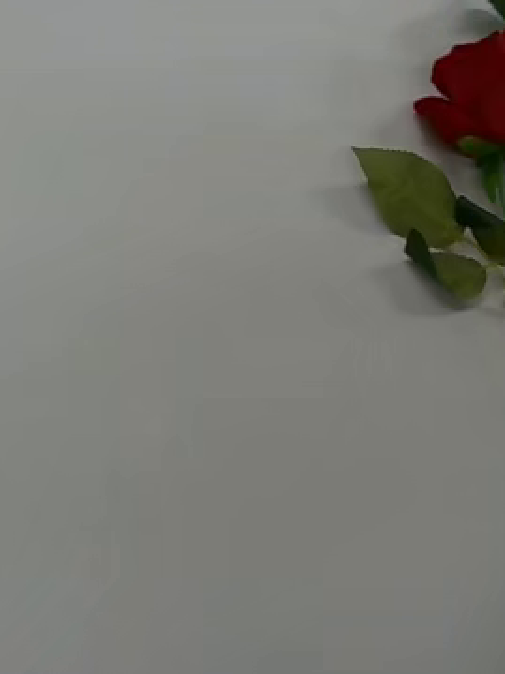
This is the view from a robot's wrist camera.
Find the real distance, not the image one, between pixel (393, 537) and pixel (91, 246). Give it in m. Roughly is fine.
=> Approx. 0.20 m.
Would you say pixel (393, 537) sits under 0.14 m away from the camera? Yes or no?
=> No.
What distance is pixel (122, 656) from the camera at? Give it in m. Roughly is fine.
=> Approx. 0.29 m.
How much distance separates the camera from pixel (91, 246)? Give it in m. Roughly is fine.
=> Approx. 0.36 m.
0.2 m — is pixel (314, 596) closer than that to the camera? Yes or no?
=> No.
